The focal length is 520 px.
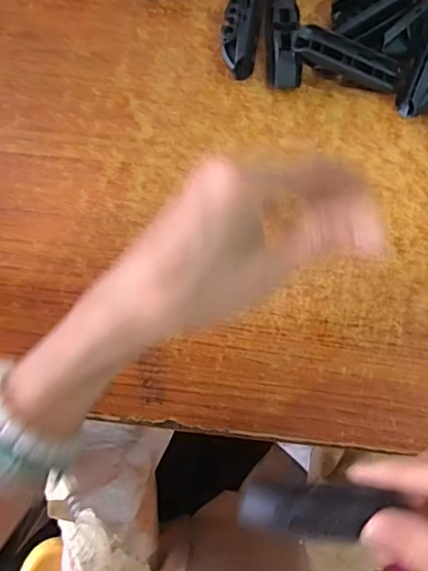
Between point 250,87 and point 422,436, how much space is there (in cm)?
23.9

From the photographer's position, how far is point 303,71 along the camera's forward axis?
0.343 m

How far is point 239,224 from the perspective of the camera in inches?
8.27

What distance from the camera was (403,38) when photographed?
326 millimetres

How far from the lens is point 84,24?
0.362 metres

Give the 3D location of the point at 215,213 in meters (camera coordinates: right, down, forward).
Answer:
(0.001, -0.029, 0.210)

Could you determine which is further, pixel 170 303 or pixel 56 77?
pixel 56 77

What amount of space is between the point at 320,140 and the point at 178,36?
0.407 ft

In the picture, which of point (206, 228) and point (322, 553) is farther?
point (322, 553)

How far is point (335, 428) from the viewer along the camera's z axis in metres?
0.292

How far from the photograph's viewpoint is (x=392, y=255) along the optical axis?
313mm

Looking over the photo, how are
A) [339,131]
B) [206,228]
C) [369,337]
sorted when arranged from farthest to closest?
[339,131] > [369,337] > [206,228]

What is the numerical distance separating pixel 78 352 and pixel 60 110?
19.5 centimetres

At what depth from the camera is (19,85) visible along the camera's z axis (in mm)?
353

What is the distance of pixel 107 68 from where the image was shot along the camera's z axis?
0.350m

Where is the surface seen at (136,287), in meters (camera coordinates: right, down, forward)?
(-0.032, 0.001, 0.217)

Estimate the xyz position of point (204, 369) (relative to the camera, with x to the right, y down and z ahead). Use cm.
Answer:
(-0.5, 4.7, 30.2)

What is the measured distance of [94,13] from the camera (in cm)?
36.5

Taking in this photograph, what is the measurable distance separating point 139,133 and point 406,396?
0.229 metres

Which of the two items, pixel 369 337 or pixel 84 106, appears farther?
pixel 84 106

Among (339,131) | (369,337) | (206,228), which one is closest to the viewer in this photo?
(206,228)

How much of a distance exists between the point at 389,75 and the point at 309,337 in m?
0.176

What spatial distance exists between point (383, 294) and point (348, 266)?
0.087 feet
